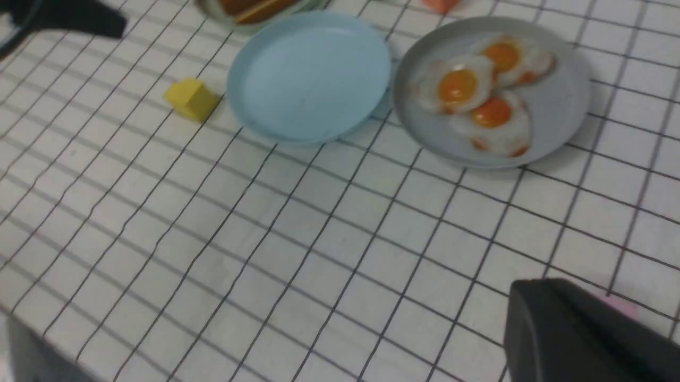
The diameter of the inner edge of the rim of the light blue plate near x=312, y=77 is 0.165 meters.
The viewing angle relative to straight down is 30 deg.
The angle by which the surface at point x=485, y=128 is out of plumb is 81 deg.
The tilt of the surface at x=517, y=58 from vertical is 83 deg.
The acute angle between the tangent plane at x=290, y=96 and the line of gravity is 89 deg.
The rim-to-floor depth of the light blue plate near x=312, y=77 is 0.015 meters.
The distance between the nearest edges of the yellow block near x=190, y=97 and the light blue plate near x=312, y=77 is 0.015 meters.
